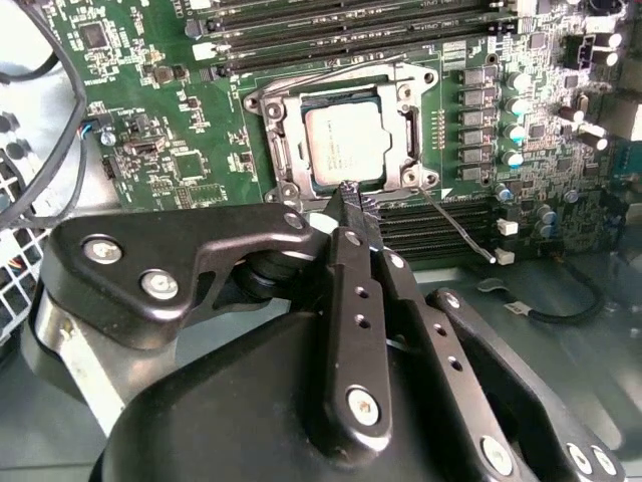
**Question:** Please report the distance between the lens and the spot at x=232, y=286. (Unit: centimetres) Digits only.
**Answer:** 10.6

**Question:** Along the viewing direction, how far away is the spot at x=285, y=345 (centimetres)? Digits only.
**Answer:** 7.6

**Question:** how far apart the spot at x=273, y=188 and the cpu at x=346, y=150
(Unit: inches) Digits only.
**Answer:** 2.0

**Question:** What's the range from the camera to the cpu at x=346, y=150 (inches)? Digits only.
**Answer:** 8.5

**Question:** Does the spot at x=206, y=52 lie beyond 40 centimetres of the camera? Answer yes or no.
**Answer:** no

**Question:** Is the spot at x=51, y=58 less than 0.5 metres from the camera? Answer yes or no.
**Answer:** yes

